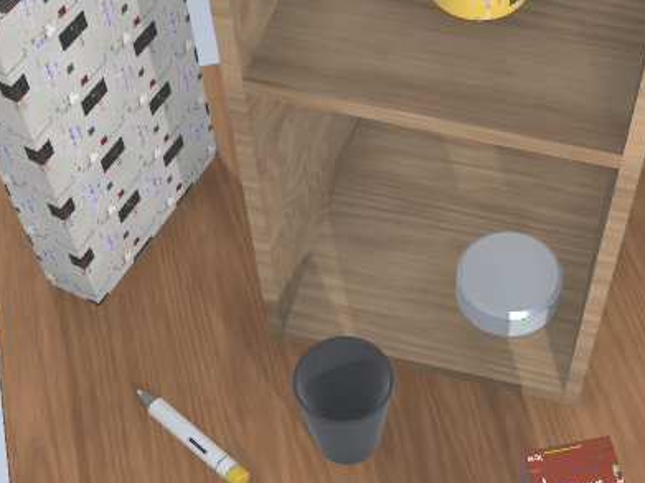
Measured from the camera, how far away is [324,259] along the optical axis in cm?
99.5

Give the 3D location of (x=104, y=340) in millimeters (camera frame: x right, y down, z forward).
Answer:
(-177, 81, 976)

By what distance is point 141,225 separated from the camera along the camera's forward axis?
3.297ft

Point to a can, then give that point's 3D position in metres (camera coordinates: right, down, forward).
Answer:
[508,284], at (0.148, 0.034, 0.929)

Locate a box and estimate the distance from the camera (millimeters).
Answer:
(83, 65), 842 millimeters

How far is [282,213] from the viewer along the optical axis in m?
0.877

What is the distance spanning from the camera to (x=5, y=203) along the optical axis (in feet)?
3.487

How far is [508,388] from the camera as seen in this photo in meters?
0.925

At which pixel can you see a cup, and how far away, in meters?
(343, 393), 0.909 meters

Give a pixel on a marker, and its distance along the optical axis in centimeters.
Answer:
[195, 440], 90.2 centimeters

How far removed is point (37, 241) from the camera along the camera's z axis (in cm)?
95.5

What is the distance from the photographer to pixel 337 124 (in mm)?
994

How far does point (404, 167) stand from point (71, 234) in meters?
0.301

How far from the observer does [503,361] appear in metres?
0.929

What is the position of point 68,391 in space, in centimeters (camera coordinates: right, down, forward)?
(-20.1, 11.9, 95.0)
